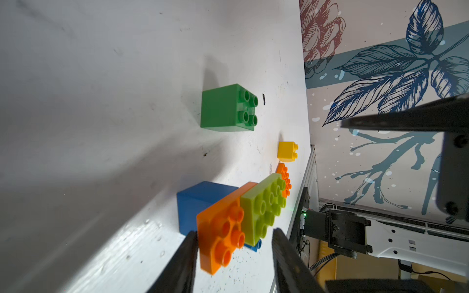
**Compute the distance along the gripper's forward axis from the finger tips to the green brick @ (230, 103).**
6.8 centimeters

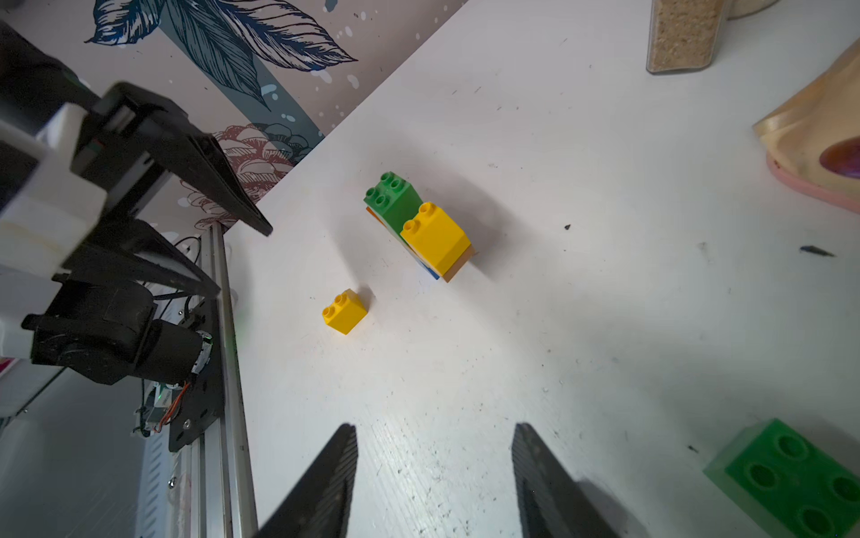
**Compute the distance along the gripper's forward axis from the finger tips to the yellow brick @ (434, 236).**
13.2 centimeters

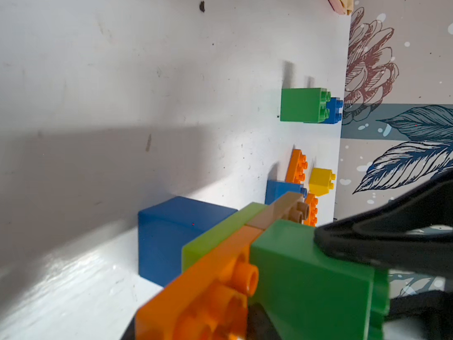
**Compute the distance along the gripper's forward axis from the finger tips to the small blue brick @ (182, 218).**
4.2 centimeters

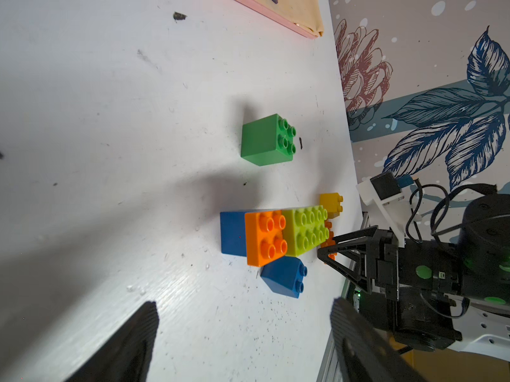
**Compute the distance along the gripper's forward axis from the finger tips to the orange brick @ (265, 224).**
4.7 centimeters

